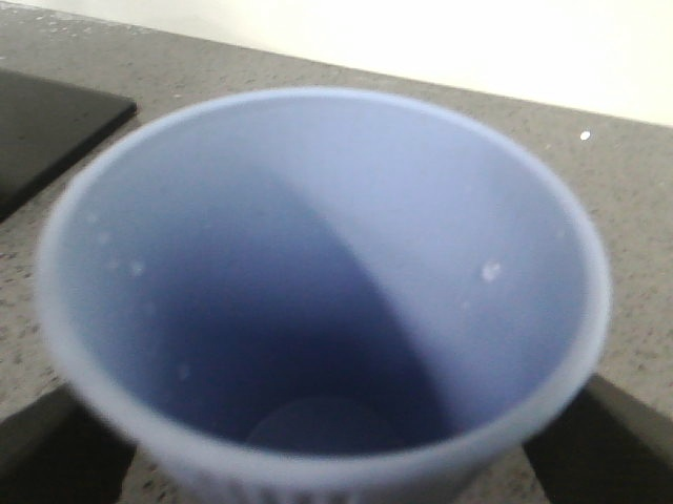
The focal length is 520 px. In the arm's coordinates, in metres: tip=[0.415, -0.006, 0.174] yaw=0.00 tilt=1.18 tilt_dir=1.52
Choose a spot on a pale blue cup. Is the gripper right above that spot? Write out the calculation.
Pale blue cup: pixel (317, 285)
Spot straight below the gripper: (329, 475)
Error right in the image ≈ -0.007 m
Error up in the image ≈ 0.027 m
Image right, in the arm's axes = (cos(yaw), sin(yaw)) = (cos(0.00), sin(0.00)) = (1.000, 0.000)
Image up, in the arm's axes = (-sin(yaw), cos(yaw)) = (0.000, 1.000)
Move = error right × image right + error up × image up = -0.007 × (1.000, 0.000) + 0.027 × (0.000, 1.000) = (-0.007, 0.027) m
Target = tip + move = (0.415, -0.006) + (-0.007, 0.027) = (0.408, 0.021) m
Distance to move = √((-0.007)² + 0.027²) = 0.028 m
Lined up (within 0.02 m)? 0.028 ≥ 0.02, so no
